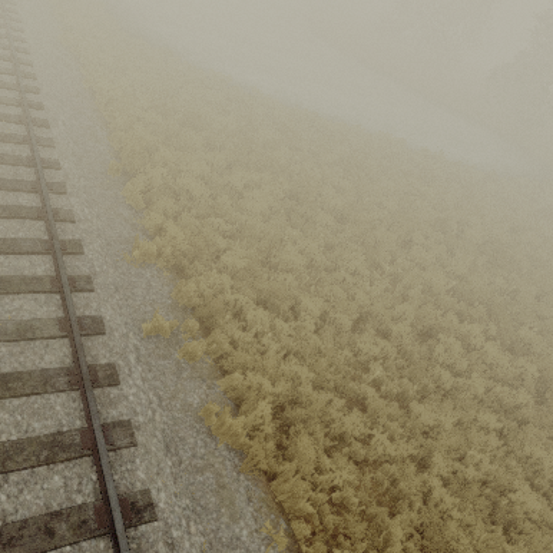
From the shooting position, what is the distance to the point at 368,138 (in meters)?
21.1

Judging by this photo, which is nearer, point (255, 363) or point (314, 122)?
point (255, 363)

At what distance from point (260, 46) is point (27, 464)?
3078 cm

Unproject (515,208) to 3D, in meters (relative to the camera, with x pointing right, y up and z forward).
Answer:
(10.10, 2.78, 21.02)

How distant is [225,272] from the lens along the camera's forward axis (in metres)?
10.2

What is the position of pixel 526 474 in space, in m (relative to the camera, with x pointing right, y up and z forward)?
(4.60, -3.73, 8.64)

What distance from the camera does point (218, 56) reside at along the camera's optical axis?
2523 centimetres

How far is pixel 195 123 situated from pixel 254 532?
13.0 meters

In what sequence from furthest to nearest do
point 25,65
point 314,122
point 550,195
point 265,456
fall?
point 550,195
point 314,122
point 25,65
point 265,456

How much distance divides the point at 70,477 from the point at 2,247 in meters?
4.35

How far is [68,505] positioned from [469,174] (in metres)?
22.7

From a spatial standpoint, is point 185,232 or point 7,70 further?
point 7,70

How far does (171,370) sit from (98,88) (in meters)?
11.9

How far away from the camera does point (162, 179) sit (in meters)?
12.0

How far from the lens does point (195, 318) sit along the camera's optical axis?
858 cm

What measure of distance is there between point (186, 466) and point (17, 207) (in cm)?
590

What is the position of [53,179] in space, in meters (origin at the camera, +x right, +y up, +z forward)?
(-4.78, 2.03, 9.62)

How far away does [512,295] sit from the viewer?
1459 cm

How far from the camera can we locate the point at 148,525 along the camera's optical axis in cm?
495

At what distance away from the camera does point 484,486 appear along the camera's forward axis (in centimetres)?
810

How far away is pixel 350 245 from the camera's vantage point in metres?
13.1

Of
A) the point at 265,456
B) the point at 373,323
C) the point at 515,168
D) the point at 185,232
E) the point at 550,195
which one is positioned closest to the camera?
the point at 265,456

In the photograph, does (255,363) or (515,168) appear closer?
(255,363)
